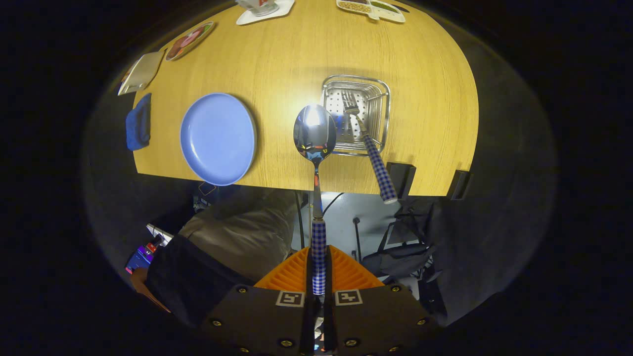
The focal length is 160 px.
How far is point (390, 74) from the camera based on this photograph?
20.1 centimetres

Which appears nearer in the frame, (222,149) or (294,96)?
(294,96)

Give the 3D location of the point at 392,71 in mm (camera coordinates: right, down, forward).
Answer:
(129, -231, 197)

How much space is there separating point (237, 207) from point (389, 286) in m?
0.538

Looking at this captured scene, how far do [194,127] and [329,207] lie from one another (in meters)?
1.152

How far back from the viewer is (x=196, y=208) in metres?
1.104

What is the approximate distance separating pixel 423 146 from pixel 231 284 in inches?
19.34

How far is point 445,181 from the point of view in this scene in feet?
0.960

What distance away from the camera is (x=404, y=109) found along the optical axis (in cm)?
23.2

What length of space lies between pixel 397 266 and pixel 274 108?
1.135 metres

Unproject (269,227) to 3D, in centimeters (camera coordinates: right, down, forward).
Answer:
(-14.9, 14.6, 44.6)

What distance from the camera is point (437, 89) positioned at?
0.645ft

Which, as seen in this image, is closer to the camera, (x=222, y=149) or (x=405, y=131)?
(x=405, y=131)

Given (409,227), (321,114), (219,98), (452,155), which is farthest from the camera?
(409,227)

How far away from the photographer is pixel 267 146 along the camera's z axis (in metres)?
0.289

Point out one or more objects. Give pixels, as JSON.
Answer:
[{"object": "fork", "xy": [371, 148]}, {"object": "picture coaster", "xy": [189, 40]}, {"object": "flat card", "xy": [142, 73]}, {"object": "wire cutlery holder", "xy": [381, 94]}, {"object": "cup", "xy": [264, 10]}, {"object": "divided snack dish", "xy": [371, 9]}]

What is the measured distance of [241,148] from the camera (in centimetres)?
28.5

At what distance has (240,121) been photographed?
0.258m
